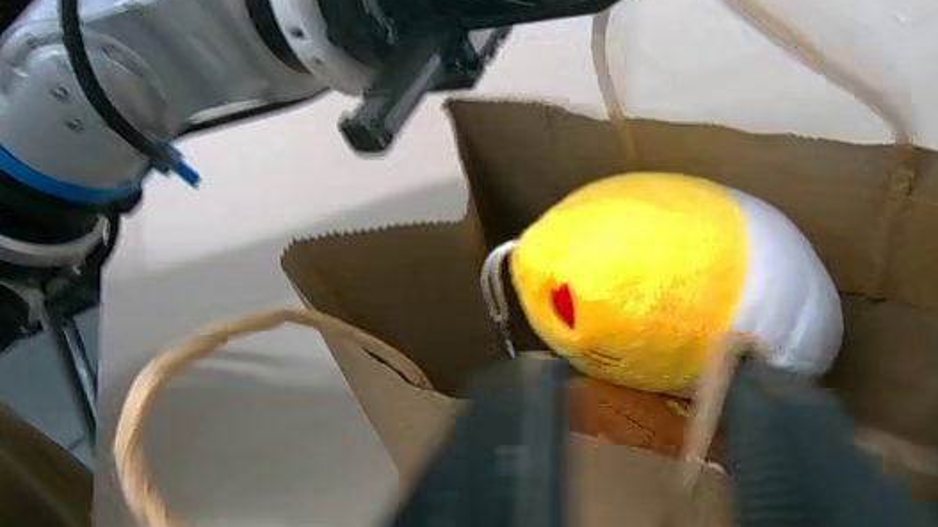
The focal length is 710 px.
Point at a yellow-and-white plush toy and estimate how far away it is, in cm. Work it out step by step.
Position in the image: (646, 266)
Edge pixels: (523, 303), (819, 260)
Size in pixels = sqrt((819 - 523)**2 + (303 - 260)**2) = 299 px
Actual size ~ 8.5 cm
Distance = focal length * actual size / size in pixels = 710 * 8.5 / 299 = 20.2 cm
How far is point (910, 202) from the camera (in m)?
0.209
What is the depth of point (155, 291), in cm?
38.7
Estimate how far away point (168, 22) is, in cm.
22.4
